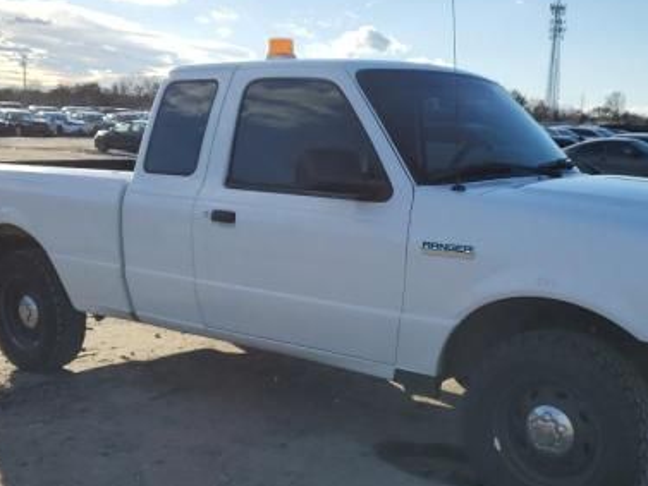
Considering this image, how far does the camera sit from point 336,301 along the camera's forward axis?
4.29 m

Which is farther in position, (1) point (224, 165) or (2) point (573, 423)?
(1) point (224, 165)

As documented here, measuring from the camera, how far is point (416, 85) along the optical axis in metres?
4.50

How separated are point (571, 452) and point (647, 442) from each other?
334mm

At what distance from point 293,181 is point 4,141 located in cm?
4231

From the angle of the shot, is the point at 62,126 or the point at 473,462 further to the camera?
the point at 62,126

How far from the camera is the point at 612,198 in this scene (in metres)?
3.72

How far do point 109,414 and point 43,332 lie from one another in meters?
1.01

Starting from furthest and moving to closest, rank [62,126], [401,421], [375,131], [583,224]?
[62,126] > [401,421] > [375,131] > [583,224]

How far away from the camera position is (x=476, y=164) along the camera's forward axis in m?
4.24

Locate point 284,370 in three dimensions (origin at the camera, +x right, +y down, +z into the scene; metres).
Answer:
(-0.28, 0.92, 6.18)

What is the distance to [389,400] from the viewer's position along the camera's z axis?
5.51 meters

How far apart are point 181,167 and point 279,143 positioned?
710 millimetres

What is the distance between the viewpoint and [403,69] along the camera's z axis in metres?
4.58

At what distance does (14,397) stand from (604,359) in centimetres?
383

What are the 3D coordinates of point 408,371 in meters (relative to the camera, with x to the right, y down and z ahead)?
(0.41, 0.62, 4.11)

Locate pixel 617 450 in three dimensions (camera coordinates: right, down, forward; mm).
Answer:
(1222, 863, 3439)

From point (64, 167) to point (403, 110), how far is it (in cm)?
302

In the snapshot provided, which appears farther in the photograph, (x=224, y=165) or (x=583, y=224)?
(x=224, y=165)

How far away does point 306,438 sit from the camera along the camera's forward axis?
15.8 feet

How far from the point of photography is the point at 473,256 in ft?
12.4

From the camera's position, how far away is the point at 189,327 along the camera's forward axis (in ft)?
16.7

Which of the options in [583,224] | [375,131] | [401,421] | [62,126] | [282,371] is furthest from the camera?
[62,126]
